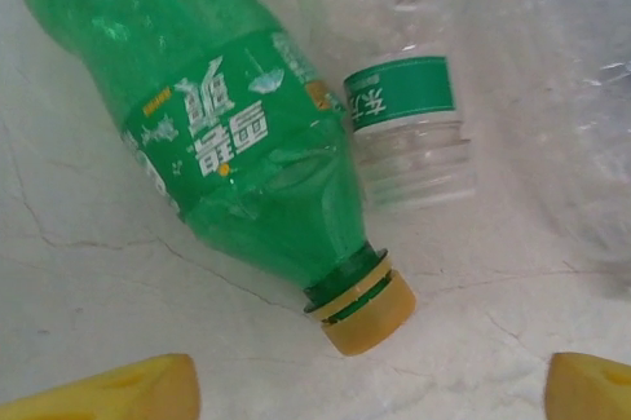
**Question:** Is the green bottle at (220, 137) rightward of where the gripper currently is? Answer yes or no.
**Answer:** No

**Question:** Along the tool's pointing axis, how far past the tip is the green bottle at (220, 137)?
**Answer:** Approx. 5.7 centimeters

**Question:** Which direction, up or down in its own view, must the hand go to point right at the green bottle at (220, 137)?
**Answer:** Up

